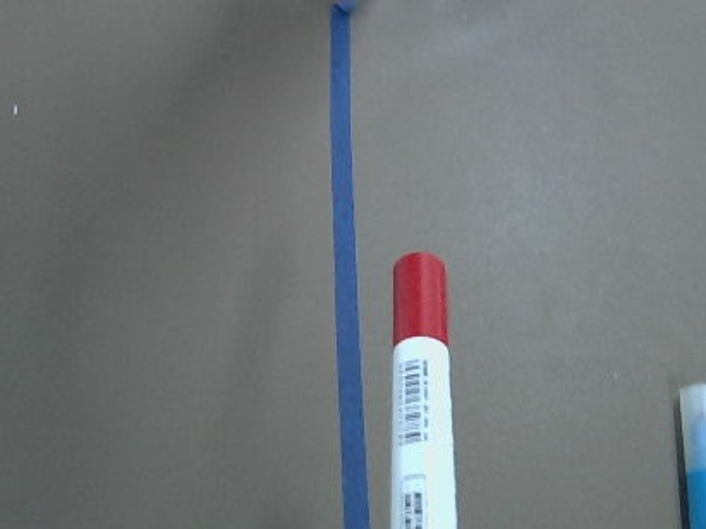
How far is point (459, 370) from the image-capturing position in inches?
14.05

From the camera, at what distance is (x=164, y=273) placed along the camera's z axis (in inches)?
14.76

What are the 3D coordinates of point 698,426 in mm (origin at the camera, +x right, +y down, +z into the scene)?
(152, 71, 343)

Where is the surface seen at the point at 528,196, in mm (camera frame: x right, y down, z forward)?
(88, -34, 399)

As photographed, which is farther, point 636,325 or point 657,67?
point 657,67

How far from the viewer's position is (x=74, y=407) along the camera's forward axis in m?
0.345

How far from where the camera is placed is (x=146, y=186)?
0.396 metres

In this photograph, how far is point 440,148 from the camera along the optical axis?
16.16 inches

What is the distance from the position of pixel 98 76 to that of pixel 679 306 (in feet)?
1.036

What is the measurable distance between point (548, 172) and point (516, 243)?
1.79 inches

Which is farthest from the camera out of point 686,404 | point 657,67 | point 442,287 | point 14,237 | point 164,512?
point 657,67

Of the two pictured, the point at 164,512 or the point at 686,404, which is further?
the point at 686,404

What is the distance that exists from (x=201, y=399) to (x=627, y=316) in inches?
7.89

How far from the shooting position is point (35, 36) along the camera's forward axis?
0.435m

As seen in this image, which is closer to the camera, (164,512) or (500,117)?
(164,512)

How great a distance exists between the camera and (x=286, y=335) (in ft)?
1.190

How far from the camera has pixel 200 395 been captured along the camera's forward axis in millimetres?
349

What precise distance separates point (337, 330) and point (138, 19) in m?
0.212

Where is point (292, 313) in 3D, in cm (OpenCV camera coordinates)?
(-2.8, 2.3, 36.8)

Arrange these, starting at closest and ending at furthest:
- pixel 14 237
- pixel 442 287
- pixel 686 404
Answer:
pixel 442 287
pixel 686 404
pixel 14 237

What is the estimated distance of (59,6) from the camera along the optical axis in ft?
1.460

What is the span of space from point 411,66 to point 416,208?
88 mm

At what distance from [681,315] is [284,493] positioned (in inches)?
7.95
